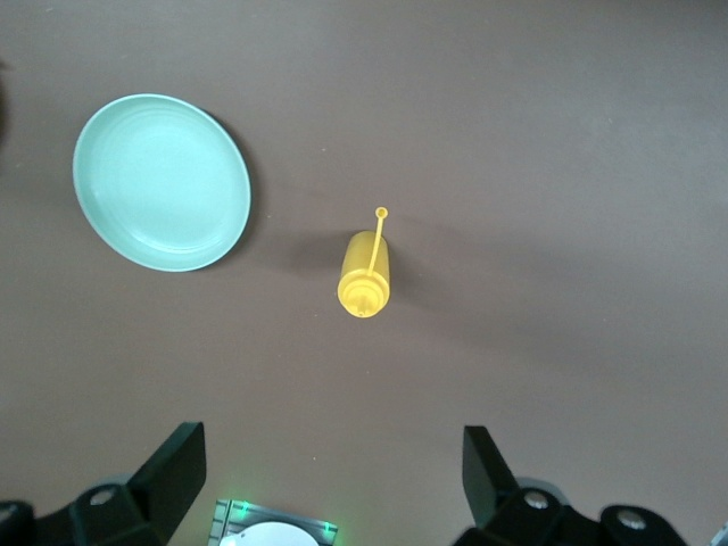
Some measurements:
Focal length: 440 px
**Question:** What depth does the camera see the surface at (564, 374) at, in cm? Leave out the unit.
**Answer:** 58.8

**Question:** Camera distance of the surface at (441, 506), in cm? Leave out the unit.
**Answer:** 67.5

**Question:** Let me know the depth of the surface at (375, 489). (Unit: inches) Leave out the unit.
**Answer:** 26.2

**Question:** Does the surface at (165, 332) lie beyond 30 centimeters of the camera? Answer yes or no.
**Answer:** yes

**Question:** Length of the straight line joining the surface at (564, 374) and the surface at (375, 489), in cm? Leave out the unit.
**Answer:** 32.7

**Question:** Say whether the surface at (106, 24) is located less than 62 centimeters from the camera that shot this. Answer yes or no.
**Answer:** yes

